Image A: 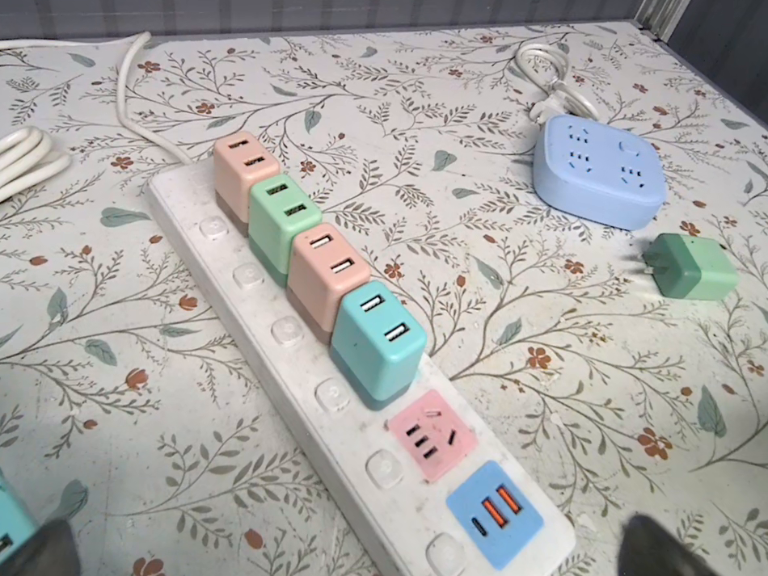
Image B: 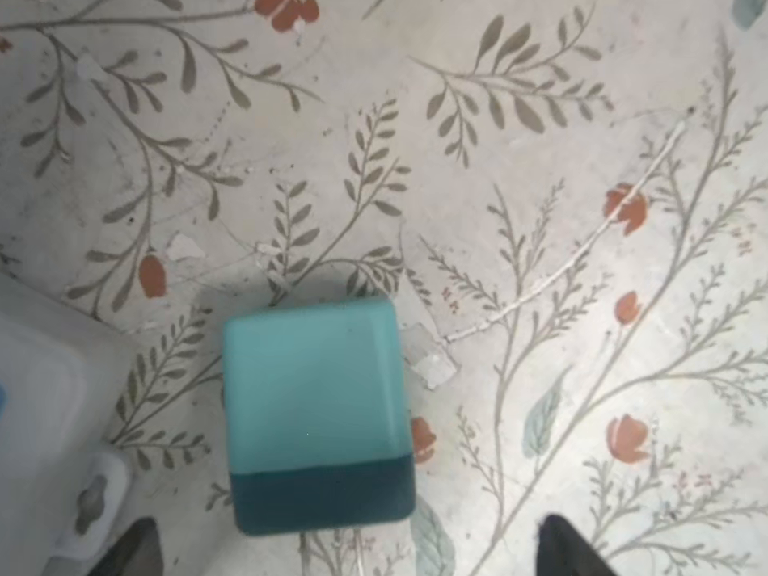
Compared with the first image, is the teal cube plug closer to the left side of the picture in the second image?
yes

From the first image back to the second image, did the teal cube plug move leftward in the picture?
yes

